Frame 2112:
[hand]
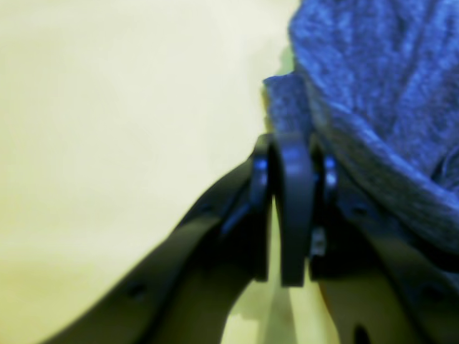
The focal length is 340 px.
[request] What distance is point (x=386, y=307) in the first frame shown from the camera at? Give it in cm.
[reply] Somewhere near 6.1 centimetres.
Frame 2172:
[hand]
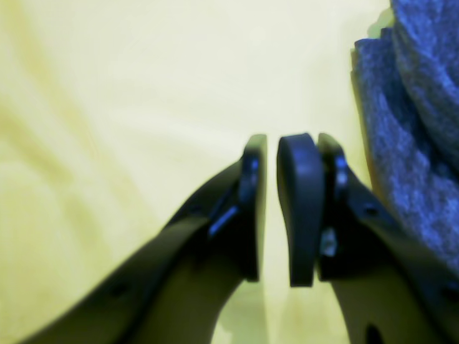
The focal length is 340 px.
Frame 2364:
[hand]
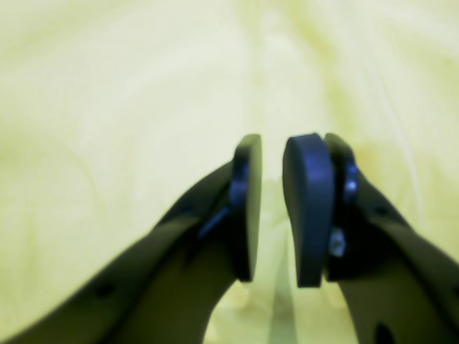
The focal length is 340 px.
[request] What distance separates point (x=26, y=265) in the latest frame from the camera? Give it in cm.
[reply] Around 18.2 centimetres.
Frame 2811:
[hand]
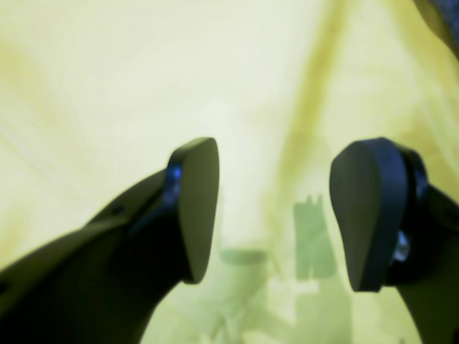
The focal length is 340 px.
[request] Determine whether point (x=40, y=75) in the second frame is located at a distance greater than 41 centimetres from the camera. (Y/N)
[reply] N
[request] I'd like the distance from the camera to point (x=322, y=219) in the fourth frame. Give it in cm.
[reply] About 18.4 centimetres.
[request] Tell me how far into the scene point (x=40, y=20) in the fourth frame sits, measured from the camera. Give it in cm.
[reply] Around 19.4 centimetres.
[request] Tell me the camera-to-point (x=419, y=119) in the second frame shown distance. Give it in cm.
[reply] Maybe 16.2 centimetres.
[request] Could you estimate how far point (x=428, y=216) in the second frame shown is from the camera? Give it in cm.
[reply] Its depth is about 15.4 centimetres.
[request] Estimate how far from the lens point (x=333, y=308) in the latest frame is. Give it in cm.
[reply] Roughly 18.9 centimetres.
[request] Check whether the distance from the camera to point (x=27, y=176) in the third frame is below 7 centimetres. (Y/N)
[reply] N
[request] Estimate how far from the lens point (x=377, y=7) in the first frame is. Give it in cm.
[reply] I'd say 11.7 centimetres.
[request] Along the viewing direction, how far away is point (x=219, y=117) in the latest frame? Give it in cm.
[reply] Depth: 18.6 centimetres.
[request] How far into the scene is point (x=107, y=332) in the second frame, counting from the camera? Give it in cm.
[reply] Looks like 5.6 centimetres.
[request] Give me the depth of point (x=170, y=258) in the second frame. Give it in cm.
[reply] It's roughly 7.1 centimetres from the lens.
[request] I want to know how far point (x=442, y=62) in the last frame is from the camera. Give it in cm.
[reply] It's 16.6 centimetres away.
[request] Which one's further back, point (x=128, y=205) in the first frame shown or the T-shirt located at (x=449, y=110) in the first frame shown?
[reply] That's point (x=128, y=205) in the first frame shown.
